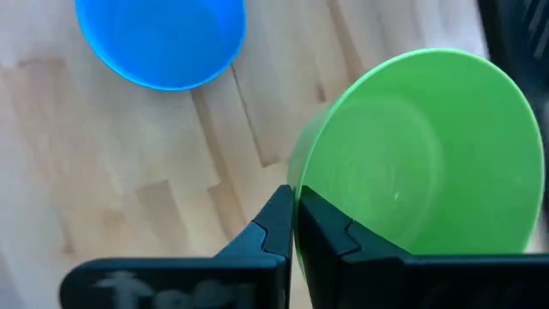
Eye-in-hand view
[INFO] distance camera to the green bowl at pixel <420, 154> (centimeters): 16
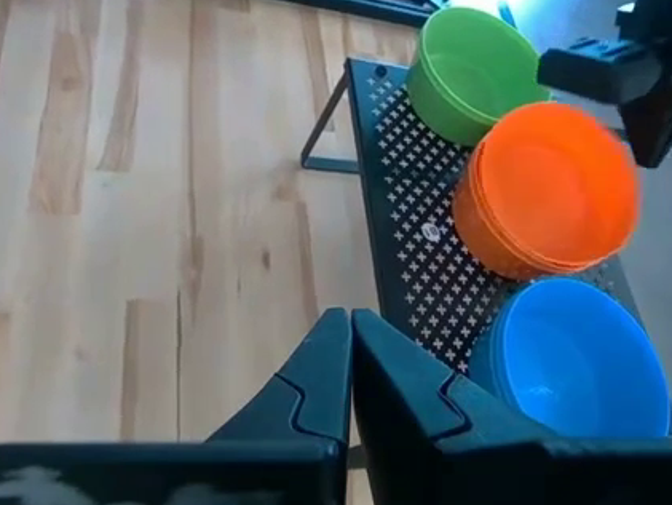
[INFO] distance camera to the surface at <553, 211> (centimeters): 42
